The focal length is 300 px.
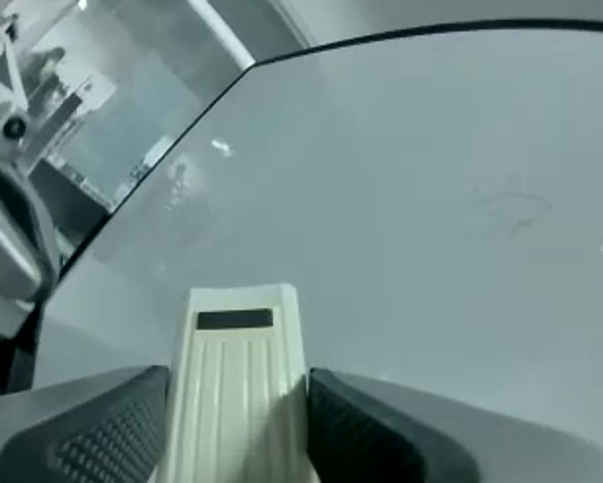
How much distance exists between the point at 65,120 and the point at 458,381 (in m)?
1.53

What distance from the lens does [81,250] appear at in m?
0.68

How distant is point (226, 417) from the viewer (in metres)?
0.10

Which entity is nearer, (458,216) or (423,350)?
(423,350)

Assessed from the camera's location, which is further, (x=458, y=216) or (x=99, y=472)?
(x=458, y=216)

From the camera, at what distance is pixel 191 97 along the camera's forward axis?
4.235 ft

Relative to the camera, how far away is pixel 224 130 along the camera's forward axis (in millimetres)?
561

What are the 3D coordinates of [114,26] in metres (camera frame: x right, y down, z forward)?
(-0.790, -0.966, 0.964)

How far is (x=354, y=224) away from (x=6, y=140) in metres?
0.27

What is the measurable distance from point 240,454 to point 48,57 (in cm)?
154.9

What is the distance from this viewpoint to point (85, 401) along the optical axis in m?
0.06

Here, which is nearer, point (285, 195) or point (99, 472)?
point (99, 472)

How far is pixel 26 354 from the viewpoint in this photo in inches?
17.93

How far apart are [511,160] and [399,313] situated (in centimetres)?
14.4

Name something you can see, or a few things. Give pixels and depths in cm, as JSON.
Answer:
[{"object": "eraser", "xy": [238, 436], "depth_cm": 10.2}, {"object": "scribble", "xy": [515, 201], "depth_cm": 18.7}]

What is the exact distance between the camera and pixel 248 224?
0.33 m

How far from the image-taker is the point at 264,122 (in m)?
0.48

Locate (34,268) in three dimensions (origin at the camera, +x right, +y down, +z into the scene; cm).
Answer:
(-13.4, 1.5, 11.3)
